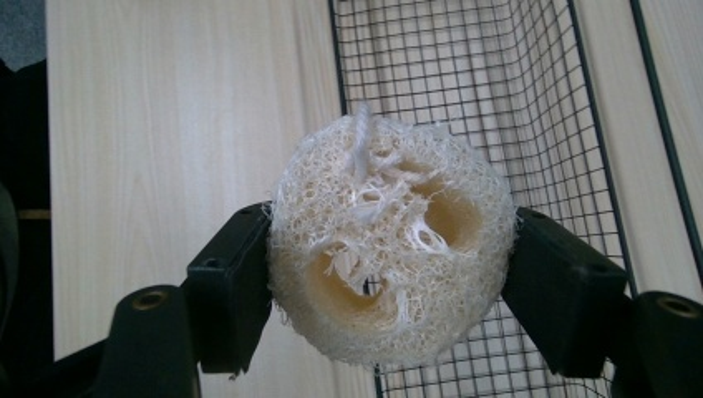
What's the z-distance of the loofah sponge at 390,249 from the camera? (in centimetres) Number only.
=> 7.1
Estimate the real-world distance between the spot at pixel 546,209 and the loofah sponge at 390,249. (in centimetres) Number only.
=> 25.0
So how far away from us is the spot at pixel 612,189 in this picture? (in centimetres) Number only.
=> 20.6
